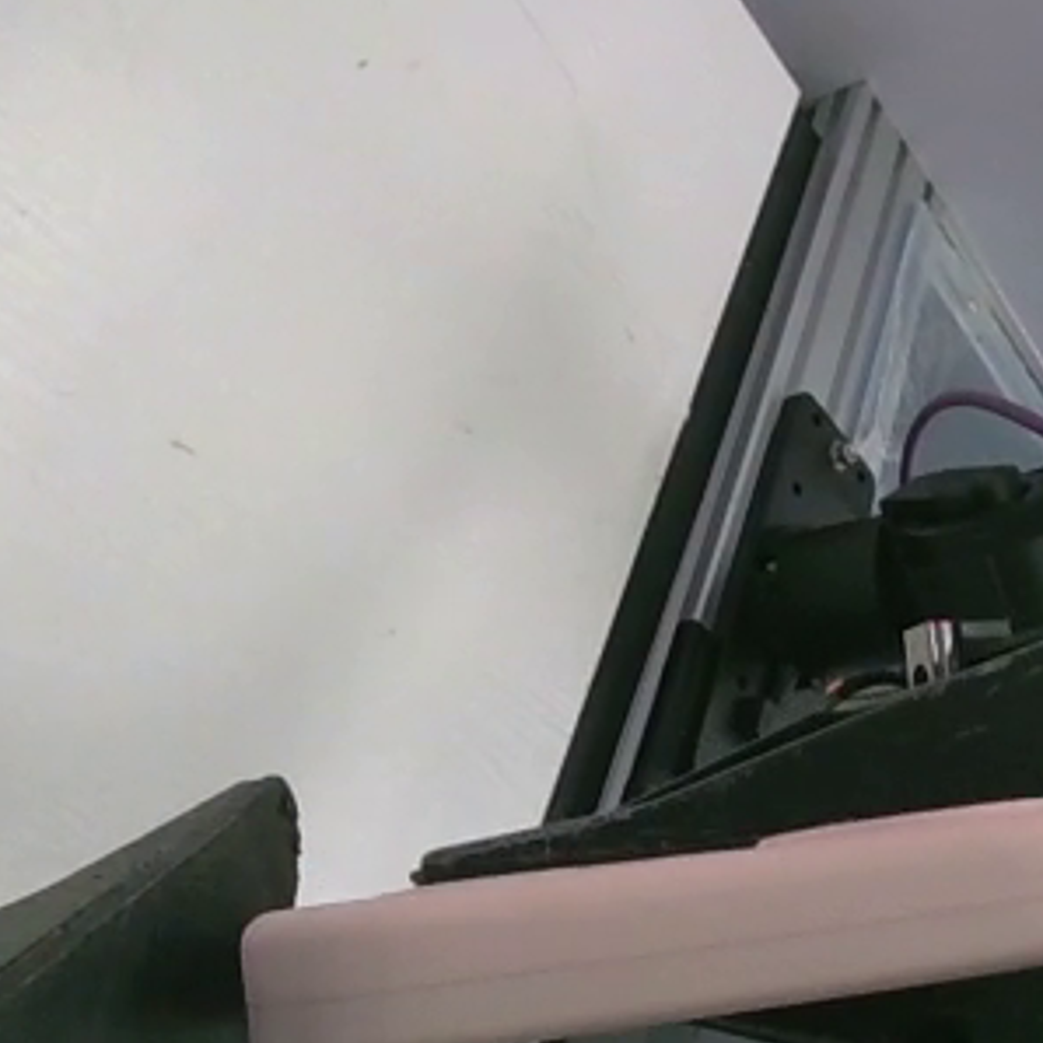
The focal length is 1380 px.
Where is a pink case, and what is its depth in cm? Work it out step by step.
Position in the image: (981, 890)
Endpoints: (673, 860), (696, 1016)
Span in the image = √((696 − 673)² + (1016 − 860)²) = 158 px
Actual span ≈ 1.3 cm
Depth = focal length × actual span / span in the image = 1380 × 1.3 / 158 = 11.4 cm
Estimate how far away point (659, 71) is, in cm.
57.2
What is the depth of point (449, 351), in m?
0.46
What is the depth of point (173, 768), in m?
0.36
